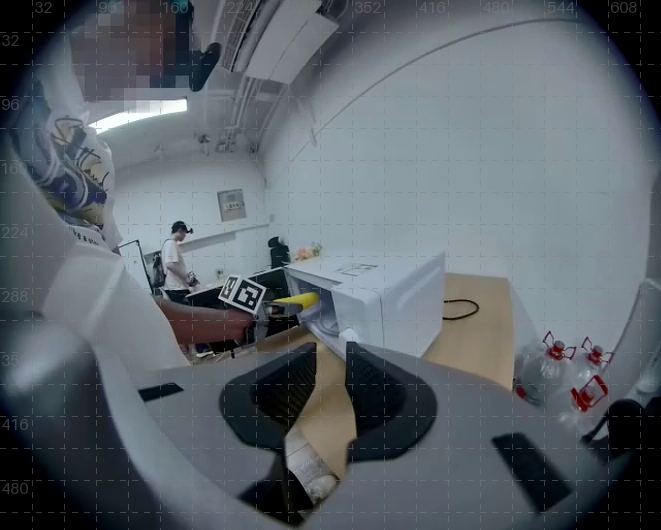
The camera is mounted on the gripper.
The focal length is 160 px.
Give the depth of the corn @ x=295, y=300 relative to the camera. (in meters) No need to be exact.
0.42
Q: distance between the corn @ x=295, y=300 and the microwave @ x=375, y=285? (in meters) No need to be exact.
0.27
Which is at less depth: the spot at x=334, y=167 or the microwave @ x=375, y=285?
microwave @ x=375, y=285
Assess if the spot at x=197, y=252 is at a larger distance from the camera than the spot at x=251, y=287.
yes
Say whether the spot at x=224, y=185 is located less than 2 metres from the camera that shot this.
no
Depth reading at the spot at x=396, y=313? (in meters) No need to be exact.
0.23
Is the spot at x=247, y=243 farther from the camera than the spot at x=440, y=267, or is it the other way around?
spot at x=247, y=243
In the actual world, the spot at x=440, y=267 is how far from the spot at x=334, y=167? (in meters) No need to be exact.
1.36
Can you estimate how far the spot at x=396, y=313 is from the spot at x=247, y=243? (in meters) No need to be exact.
3.17
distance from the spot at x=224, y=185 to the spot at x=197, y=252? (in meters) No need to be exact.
1.33
